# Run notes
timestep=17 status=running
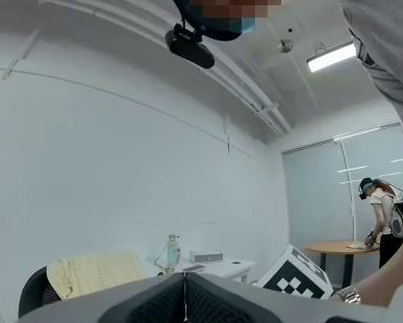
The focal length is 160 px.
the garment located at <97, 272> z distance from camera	0.2 meters
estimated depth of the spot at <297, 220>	2.3 meters
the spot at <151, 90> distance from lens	1.6 meters
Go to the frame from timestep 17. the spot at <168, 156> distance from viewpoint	1.5 meters
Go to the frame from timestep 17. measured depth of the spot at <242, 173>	2.3 meters
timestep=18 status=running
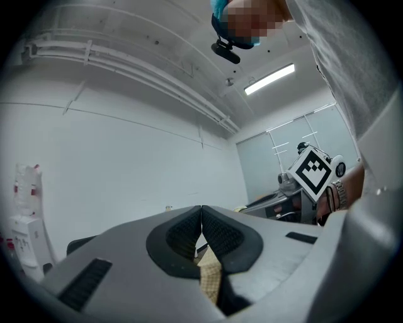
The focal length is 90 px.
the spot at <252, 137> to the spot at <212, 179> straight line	1.7 meters
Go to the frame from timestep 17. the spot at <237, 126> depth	2.6 meters
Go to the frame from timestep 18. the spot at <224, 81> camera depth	2.1 meters
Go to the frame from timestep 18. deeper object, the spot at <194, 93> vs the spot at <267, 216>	the spot at <194, 93>
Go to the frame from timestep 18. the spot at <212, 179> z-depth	2.0 meters
